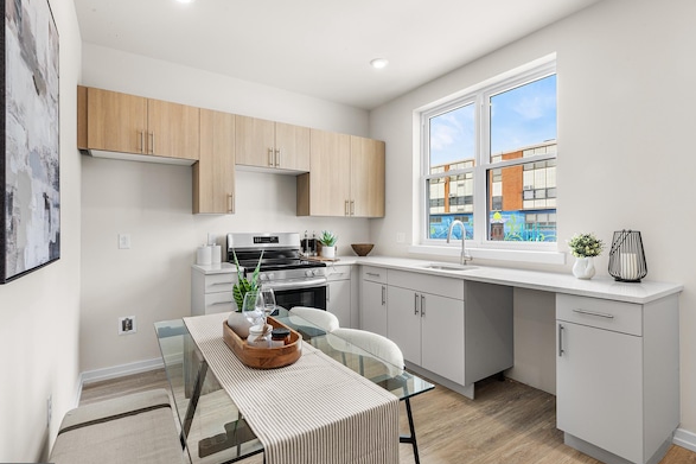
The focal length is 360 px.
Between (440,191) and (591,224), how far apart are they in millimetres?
1532

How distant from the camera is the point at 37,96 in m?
1.19

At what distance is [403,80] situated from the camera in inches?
143

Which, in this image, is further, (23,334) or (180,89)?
(180,89)

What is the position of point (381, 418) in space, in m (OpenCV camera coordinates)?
(0.09, 0.52, 1.01)

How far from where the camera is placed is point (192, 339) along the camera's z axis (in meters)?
1.64

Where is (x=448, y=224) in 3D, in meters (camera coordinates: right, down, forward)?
(1.02, -0.07, 3.65)

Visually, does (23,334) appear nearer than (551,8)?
Yes

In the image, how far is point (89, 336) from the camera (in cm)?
294

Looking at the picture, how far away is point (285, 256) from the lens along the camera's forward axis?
12.3 feet

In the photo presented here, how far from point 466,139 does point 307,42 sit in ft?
5.56

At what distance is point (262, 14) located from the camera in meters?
2.56

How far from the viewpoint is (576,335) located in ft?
6.53

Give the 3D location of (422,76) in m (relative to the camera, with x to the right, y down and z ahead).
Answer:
(0.73, -1.52, 3.55)

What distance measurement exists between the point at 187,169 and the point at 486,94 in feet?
9.26

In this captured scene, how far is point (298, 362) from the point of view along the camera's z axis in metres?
1.34

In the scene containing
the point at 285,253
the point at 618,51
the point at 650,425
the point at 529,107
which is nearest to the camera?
the point at 650,425

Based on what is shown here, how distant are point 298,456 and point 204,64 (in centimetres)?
342

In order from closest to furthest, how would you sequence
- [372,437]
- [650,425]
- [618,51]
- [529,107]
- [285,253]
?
[372,437] < [650,425] < [618,51] < [529,107] < [285,253]

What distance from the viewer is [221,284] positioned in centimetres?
303

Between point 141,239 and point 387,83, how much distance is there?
278 cm

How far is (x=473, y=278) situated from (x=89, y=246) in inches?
119

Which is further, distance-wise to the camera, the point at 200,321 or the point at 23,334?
the point at 200,321
